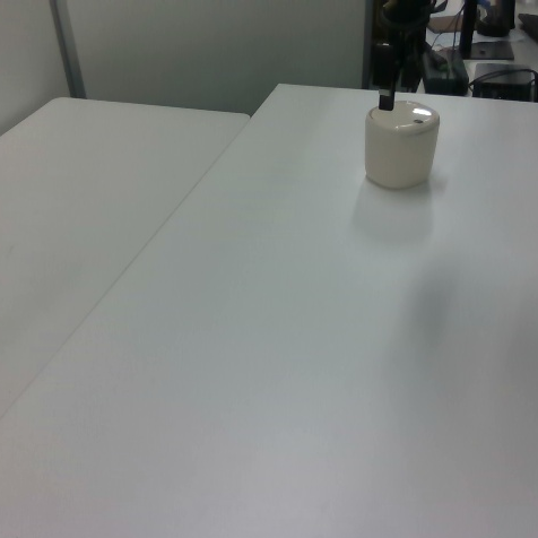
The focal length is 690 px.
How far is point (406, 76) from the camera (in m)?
1.09
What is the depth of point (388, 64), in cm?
97.0
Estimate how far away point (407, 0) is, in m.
0.94
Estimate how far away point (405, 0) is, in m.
0.94
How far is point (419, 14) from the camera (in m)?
0.96
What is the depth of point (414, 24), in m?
0.96
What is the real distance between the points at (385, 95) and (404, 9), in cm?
12.1
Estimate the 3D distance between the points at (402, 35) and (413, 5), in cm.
4.6
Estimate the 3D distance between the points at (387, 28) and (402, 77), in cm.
12.8
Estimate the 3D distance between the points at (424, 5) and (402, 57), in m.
0.07
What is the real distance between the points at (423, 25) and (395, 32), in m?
0.04
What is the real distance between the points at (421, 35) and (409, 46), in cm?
7.8
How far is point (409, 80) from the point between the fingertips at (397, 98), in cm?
4.5
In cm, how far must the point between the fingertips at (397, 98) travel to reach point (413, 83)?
4.5
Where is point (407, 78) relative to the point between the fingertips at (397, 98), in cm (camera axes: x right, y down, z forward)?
2.0, -3.7, 1.9
